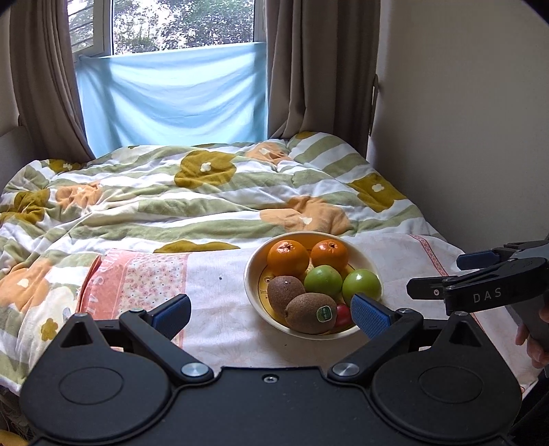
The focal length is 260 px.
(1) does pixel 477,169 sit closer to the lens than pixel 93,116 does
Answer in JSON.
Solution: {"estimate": true}
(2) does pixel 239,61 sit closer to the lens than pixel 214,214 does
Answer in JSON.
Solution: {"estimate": false}
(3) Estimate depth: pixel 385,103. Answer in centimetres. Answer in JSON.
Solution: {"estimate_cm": 117.1}
